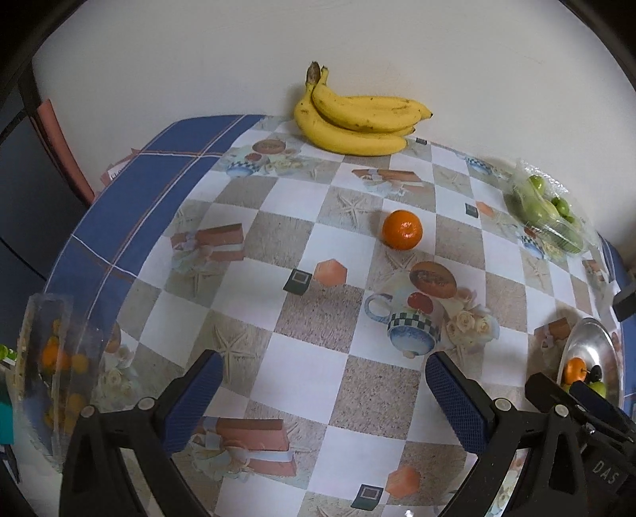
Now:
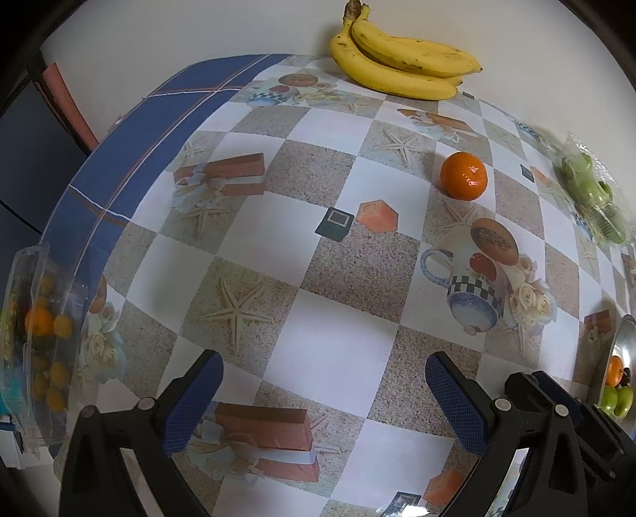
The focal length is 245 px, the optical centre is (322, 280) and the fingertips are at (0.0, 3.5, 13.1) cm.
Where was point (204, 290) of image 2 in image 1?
[202, 335]
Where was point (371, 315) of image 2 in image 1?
[326, 349]
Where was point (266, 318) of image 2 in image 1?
[250, 354]
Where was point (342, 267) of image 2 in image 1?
[303, 315]
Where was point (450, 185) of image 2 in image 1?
[390, 239]
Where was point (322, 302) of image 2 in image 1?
[290, 341]
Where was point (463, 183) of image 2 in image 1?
[400, 237]
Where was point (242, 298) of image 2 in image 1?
[232, 341]
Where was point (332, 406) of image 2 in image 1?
[301, 416]
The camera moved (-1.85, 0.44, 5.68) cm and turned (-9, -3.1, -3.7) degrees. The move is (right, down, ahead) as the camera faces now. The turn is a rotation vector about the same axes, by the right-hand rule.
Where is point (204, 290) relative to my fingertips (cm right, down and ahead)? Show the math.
In image 1: (202, 335)
Lens distortion: too large to triangulate
Estimated depth ≈ 15.4 cm
Right of the camera ≈ -8.1 cm
Down from the camera ≈ 0.7 cm
Offset = (right, down, depth) - fingertips = (-8.1, 0.7, 15.4) - (0.0, 3.5, 13.1) = (-8.1, -2.8, 2.3) cm
Between the fingers? no
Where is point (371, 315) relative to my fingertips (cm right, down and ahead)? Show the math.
In image 1: (326, 349)
Lens distortion: small
Without the rotation = (326, 349) rotated by (9, 3.1, 3.7) degrees = (336, 310)
Disparity in x = 336 - 371 = -35 px
Pixels from centre = 336 - 322 = 14 px
Depth = (focal length · move right - pixels from centre · move ahead) / disparity = (245 · (-1.85) - 14 · 5.68) / (-35) = (-453.25 - 79.52) / (-35) = -532.77 / (-35) = 15.2 cm
Right of the camera = (x - centre x) · depth / focal length = (371 - 322) · 15.2 / 245 = 3.0 cm
Down from the camera = (y - centre y) · depth / focal length = (315 - 280) · 15.2 / 245 = 2.2 cm
Offset = (right, down, depth) - fingertips = (3.0, 2.2, 15.2) - (0.0, 3.5, 13.1) = (3.0, -1.3, 2.1) cm
Between the fingers? no
